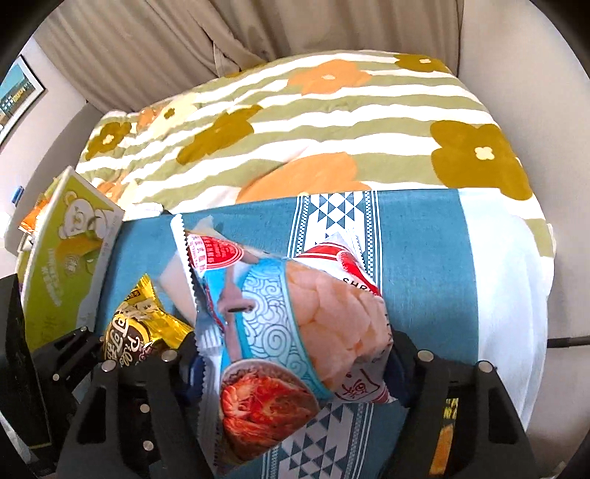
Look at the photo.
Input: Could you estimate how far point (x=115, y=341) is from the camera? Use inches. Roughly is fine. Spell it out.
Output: Four inches.
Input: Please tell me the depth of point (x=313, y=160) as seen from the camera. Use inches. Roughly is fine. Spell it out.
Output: Eighteen inches.
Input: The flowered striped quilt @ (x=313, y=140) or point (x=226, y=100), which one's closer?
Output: The flowered striped quilt @ (x=313, y=140).
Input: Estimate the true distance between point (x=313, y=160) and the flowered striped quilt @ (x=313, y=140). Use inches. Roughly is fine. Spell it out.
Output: Three inches.
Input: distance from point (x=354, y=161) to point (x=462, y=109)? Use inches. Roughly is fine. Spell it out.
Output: Fifteen inches.
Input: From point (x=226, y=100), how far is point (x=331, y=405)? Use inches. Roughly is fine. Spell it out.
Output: Thirty-seven inches.
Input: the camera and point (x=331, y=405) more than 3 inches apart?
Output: Yes.
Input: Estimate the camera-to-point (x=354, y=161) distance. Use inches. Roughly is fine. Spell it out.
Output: Sixteen inches.
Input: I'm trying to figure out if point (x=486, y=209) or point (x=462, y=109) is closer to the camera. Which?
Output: Point (x=486, y=209).
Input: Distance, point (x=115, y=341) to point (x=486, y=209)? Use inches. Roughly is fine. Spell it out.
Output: Twelve inches.
